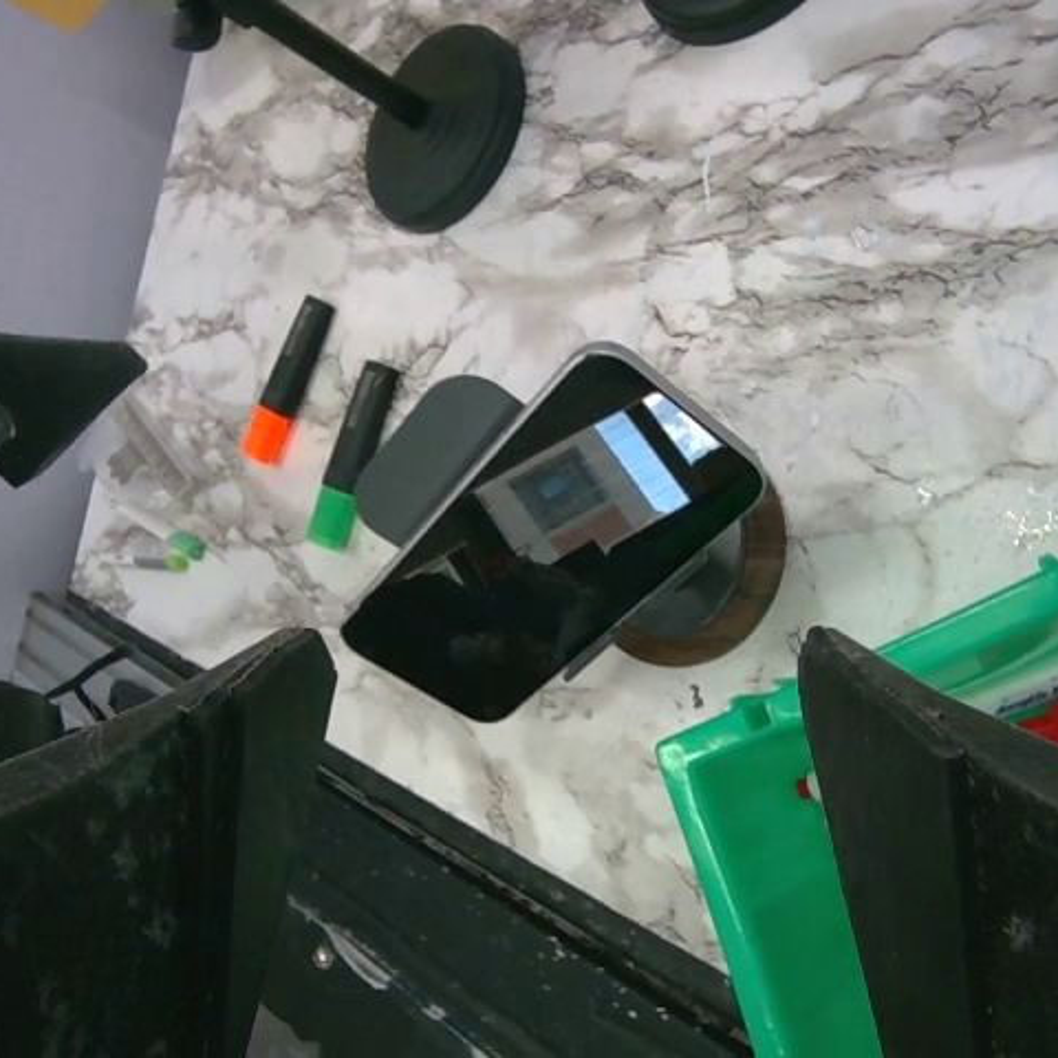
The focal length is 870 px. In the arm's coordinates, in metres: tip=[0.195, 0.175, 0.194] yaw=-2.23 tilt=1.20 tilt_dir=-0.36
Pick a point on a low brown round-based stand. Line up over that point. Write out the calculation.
Low brown round-based stand: at (741, 616)
Spot straight below the gripper: (908, 686)
Offset right in the picture ≈ -0.056 m
Offset up in the picture ≈ 0.029 m
Picture right, in the arm's axes = (cos(yaw), sin(yaw)) = (cos(-2.23), sin(-2.23)) = (-0.612, -0.790)
Picture up, in the arm's axes = (-sin(yaw), cos(yaw)) = (0.790, -0.612)
Move = offset right × picture right + offset up × picture up = -0.056 × (-0.612, -0.790) + 0.029 × (0.790, -0.612) = (0.057, 0.026) m
Target = tip + move = (0.195, 0.175) + (0.057, 0.026) = (0.252, 0.201) m
Length of the move = √(0.057² + 0.026²) = 0.063 m
Already lined up (within 0.02 m)? 0.063 ≥ 0.02, so no
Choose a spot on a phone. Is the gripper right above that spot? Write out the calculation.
Phone: at (613, 479)
Spot straight below the gripper: (908, 686)
Offset right in the picture ≈ -0.051 m
Offset up in the picture ≈ 0.061 m
Picture right, in the arm's axes = (cos(yaw), sin(yaw)) = (cos(-2.23), sin(-2.23)) = (-0.612, -0.790)
Picture up, in the arm's axes = (-sin(yaw), cos(yaw)) = (0.790, -0.612)
Move = offset right × picture right + offset up × picture up = -0.051 × (-0.612, -0.790) + 0.061 × (0.790, -0.612) = (0.079, 0.003) m
Target = tip + move = (0.195, 0.175) + (0.079, 0.003) = (0.274, 0.178) m
Length of the move = √(0.079² + 0.003²) = 0.079 m
Lined up (within 0.02 m)? 0.079 ≥ 0.02, so no
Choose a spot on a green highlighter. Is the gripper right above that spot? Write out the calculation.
Green highlighter: at (358, 439)
Spot straight below the gripper: (908, 686)
Offset right in the picture ≈ -0.275 m
Offset up in the picture ≈ 0.145 m
Picture right, in the arm's axes = (cos(yaw), sin(yaw)) = (cos(-2.23), sin(-2.23)) = (-0.612, -0.790)
Picture up, in the arm's axes = (-sin(yaw), cos(yaw)) = (0.790, -0.612)
Move = offset right × picture right + offset up × picture up = -0.275 × (-0.612, -0.790) + 0.145 × (0.790, -0.612) = (0.283, 0.129) m
Target = tip + move = (0.195, 0.175) + (0.283, 0.129) = (0.478, 0.304) m
Length of the move = √(0.283² + 0.129²) = 0.311 m
Lined up (within 0.02 m)? 0.311 ≥ 0.02, so no
